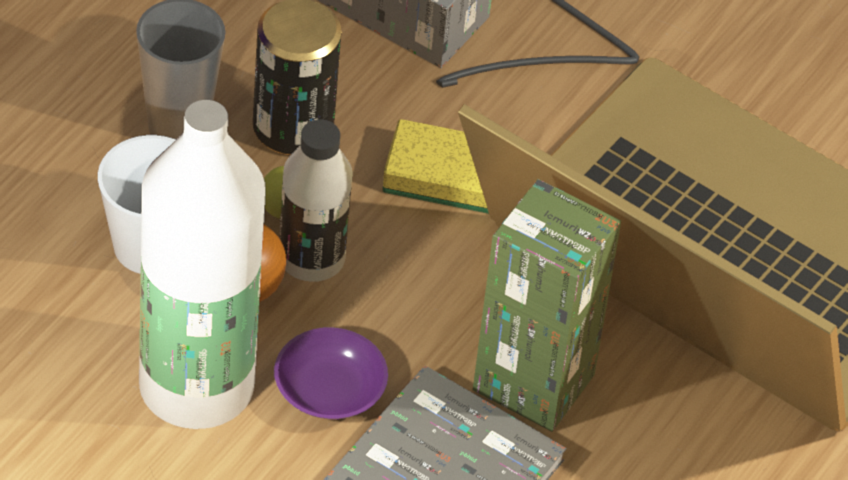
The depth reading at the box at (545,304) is 2.74 meters.
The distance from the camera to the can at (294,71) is 2.92 meters.
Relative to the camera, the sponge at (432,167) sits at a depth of 2.97 meters.
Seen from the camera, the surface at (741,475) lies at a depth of 2.84 meters.
